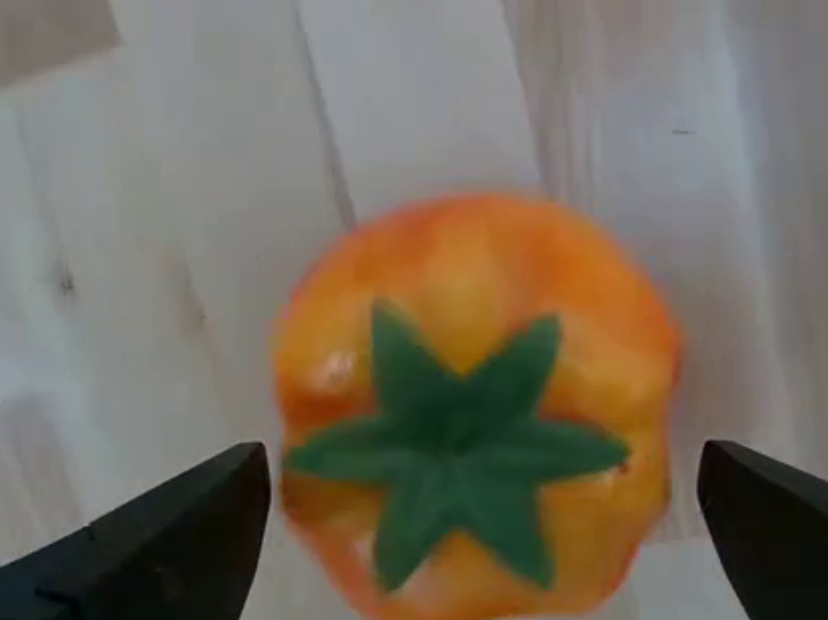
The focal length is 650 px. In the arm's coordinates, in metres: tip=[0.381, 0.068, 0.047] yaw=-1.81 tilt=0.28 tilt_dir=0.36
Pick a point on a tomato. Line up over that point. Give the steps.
Tomato: at (465, 407)
Where the gripper would land: (487, 472)
Error right in the picture ~ -0.003 m
Error up in the picture ~ 0.014 m
Picture right, in the arm's axes = (cos(yaw), sin(yaw)) = (cos(-1.81), sin(-1.81)) = (-0.237, -0.972)
Picture up, in the arm's axes = (-sin(yaw), cos(yaw)) = (0.972, -0.237)
Move = error right * picture right + error up * picture up = -0.003 * (-0.237, -0.972) + 0.014 * (0.972, -0.237) = (0.014, 0.000) m
New position = tip + move = (0.381, 0.068) + (0.014, 0.000) = (0.395, 0.068) m
Distance to move = sqrt(0.014**2 + 0.000**2) = 0.014 m
Lined up before the move (within 0.02 m)? 0.014 < 0.02, so yes
